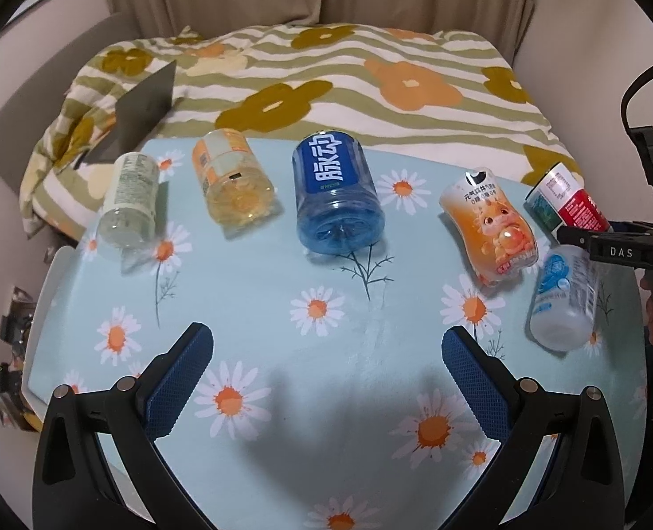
- From the camera's viewpoint, is the striped flower quilt @ 331,79 closer in than the daisy-print table @ 259,315? Reply YES or NO.
- NO
- please estimate depth for the orange cup @ 493,230
Tell me briefly.
- It's roughly 171 millimetres from the lens.
- Find the distance between the pale green cup @ 131,199 and the camera. Tell me briefly.
- I'd estimate 199 millimetres.
- Depth reading at the yellow cup @ 233,180? Tell me briefly.
- 193 millimetres, roughly.
- Guess how far the grey laptop @ 140,110 is from the lens. Tell me briefly.
- About 532 millimetres from the camera.
- Is the spot at pixel 370,95 further away from the camera than the blue cup @ 334,194? Reply YES or NO.
- YES
